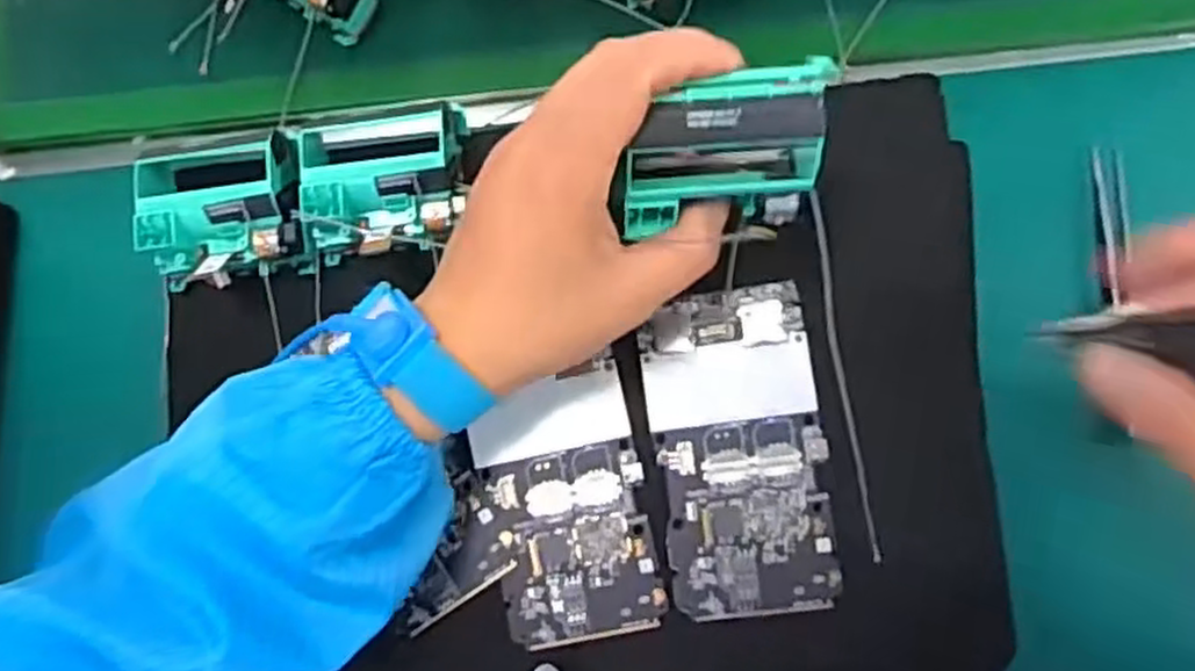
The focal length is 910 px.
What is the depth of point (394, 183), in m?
0.37
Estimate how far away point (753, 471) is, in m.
0.36
